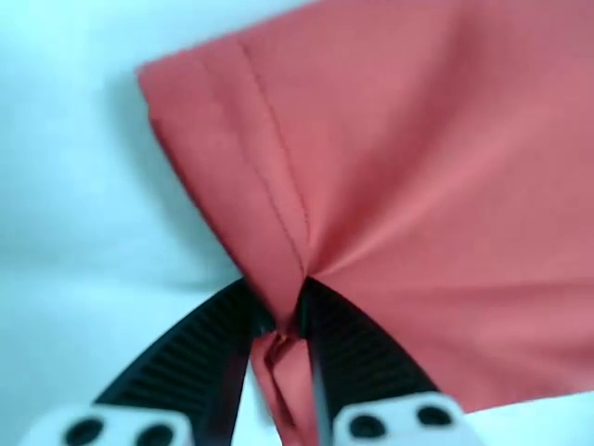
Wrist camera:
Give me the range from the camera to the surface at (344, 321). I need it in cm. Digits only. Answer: 10.8
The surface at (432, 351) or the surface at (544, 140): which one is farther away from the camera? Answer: surface at (432, 351)
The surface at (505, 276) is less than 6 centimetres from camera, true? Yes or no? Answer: no
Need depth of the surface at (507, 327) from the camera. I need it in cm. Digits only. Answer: 15.8
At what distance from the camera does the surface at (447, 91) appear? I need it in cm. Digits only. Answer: 12.5
